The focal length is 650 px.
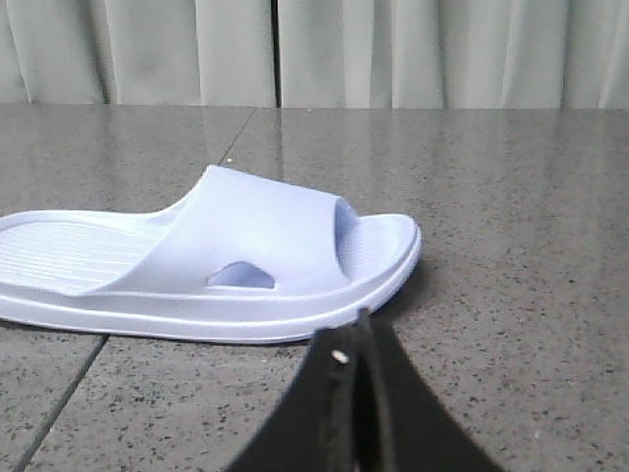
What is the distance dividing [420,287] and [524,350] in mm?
73

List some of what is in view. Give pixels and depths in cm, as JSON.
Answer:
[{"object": "slipper", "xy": [203, 259], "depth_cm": 30.3}]

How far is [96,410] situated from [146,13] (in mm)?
562

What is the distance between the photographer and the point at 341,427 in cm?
8.3

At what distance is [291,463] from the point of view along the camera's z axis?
0.243 ft

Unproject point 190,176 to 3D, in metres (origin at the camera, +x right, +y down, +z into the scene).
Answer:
(-0.101, -0.048, 0.529)

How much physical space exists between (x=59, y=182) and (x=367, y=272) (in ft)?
1.02

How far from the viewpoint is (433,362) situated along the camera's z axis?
291 mm

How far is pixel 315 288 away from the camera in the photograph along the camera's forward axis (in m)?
0.30

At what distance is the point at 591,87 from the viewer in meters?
0.71

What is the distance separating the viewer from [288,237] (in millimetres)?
316

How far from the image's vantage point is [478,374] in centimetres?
28.2

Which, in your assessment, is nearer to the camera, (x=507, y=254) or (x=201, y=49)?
(x=507, y=254)

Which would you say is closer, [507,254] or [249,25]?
[507,254]

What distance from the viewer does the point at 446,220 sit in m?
0.44

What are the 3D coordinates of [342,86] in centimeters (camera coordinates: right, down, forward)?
(3.2, -17.2, 73.2)

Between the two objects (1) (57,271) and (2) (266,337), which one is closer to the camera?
(2) (266,337)

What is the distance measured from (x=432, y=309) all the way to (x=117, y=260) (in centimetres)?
16.3
